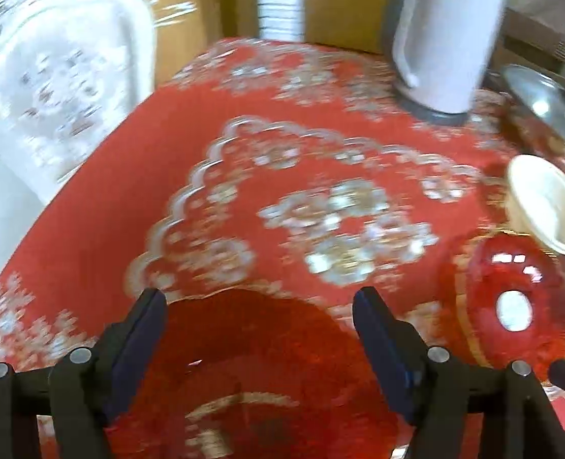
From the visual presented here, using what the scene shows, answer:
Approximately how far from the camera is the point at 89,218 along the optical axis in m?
0.308

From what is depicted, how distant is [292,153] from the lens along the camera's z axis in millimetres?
366

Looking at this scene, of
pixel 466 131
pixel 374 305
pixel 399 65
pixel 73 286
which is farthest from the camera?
pixel 466 131

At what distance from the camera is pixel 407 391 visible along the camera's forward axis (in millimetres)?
70

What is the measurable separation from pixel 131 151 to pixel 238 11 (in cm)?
81.1

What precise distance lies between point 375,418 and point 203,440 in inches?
5.14

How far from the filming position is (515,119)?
37.6 cm

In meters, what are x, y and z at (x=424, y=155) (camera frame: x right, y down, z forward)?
(0.184, -0.093, 0.368)

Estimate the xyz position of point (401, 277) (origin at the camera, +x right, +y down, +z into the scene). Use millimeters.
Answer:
(110, 45, 274)

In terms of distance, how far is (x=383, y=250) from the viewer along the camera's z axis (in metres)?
0.290

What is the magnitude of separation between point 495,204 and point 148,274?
401 millimetres

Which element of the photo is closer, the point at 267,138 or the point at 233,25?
the point at 267,138

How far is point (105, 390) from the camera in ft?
0.205

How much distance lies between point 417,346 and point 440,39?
40.4cm

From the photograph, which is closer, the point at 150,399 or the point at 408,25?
the point at 150,399

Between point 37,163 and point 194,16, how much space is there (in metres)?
0.698

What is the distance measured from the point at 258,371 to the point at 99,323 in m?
0.149

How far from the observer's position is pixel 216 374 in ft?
0.730

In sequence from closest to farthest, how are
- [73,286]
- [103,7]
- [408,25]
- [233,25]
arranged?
[73,286] → [408,25] → [103,7] → [233,25]

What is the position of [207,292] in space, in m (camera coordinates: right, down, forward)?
(-0.065, 0.056, 0.265)

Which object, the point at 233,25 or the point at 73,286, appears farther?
the point at 233,25

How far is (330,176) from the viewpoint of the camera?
0.345 m

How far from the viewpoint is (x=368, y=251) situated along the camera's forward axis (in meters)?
0.290
